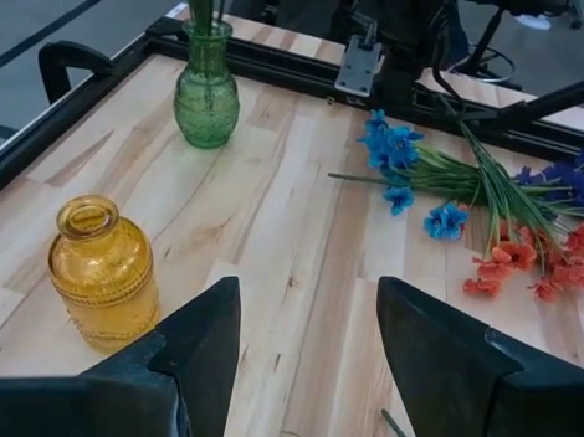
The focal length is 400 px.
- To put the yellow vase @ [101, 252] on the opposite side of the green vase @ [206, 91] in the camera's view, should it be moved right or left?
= right
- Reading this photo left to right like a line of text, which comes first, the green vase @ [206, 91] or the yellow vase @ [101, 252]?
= the yellow vase
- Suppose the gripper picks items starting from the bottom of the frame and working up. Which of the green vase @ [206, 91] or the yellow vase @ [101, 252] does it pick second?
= the green vase
